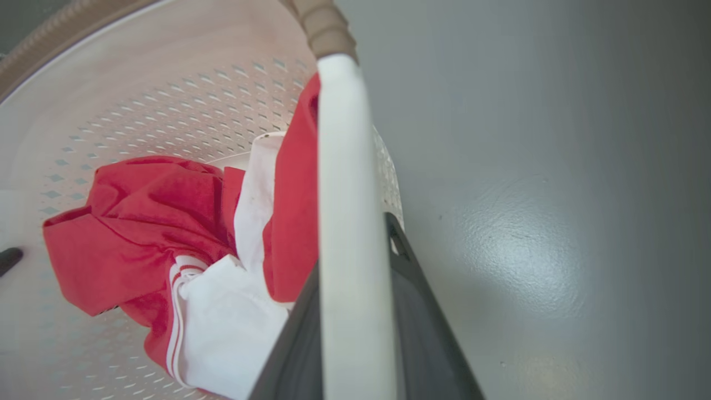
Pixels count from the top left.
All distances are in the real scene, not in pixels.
Euclidean the spot at [211, 68]–the spot at [196, 249]	11.5cm
distance from camera to the spot at [639, 39]	20.7cm
camera depth of the spot at [138, 284]	17.2cm
z offset the spot at [196, 249] from the spot at [211, 68]	2.6cm
